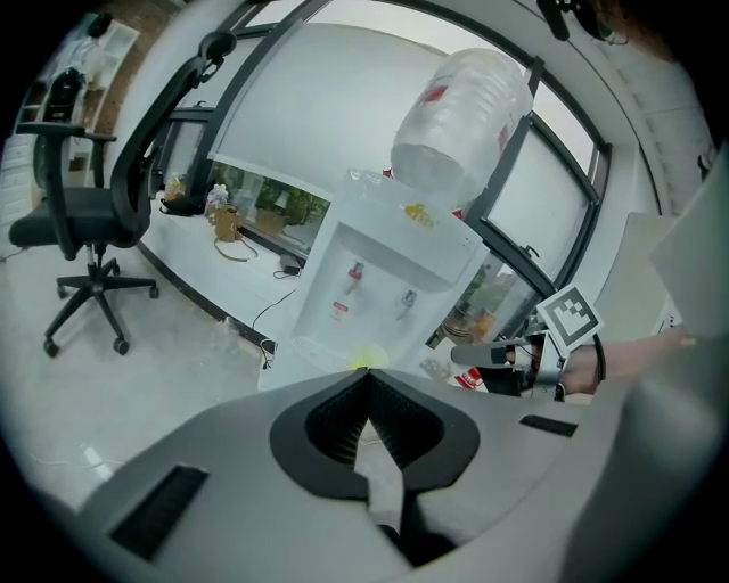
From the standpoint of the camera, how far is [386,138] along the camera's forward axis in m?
0.720

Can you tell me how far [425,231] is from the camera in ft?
0.916

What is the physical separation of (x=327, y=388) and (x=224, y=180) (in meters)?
1.492

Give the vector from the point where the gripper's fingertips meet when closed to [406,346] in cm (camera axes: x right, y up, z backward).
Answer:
(8.4, -7.7, -26.5)

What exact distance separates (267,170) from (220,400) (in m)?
1.205

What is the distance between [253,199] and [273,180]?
201mm

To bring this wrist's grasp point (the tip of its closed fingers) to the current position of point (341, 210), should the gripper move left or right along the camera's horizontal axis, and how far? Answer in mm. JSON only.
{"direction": "left", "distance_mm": 50}

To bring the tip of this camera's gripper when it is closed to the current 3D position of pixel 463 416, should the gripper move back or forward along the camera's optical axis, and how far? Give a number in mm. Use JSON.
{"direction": "back", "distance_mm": 58}

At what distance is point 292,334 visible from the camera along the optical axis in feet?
1.261

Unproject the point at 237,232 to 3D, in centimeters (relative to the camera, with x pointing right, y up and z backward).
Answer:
(-74.2, 33.0, -83.8)

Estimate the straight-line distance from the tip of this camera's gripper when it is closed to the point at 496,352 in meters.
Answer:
0.175

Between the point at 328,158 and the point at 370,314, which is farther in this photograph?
the point at 328,158

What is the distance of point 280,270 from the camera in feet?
2.554

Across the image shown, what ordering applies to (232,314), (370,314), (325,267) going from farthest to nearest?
(232,314), (370,314), (325,267)

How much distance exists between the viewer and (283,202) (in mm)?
924

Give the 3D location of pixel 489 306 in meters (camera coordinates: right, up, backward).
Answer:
(0.839, -0.118, -1.020)

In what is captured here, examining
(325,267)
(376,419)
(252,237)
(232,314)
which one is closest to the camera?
(376,419)

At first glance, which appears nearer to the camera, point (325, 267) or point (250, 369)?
point (325, 267)

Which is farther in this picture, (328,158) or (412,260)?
(328,158)

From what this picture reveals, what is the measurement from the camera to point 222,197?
805 mm

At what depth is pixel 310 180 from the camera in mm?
840

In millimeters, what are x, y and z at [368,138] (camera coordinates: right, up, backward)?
(16, 792, -728)

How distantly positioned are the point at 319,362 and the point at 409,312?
0.803 ft

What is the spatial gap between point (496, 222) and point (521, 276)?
0.413m

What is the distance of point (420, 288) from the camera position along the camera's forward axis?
13.79 inches

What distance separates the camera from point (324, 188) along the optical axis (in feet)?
2.795

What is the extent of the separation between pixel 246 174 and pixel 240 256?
0.634m
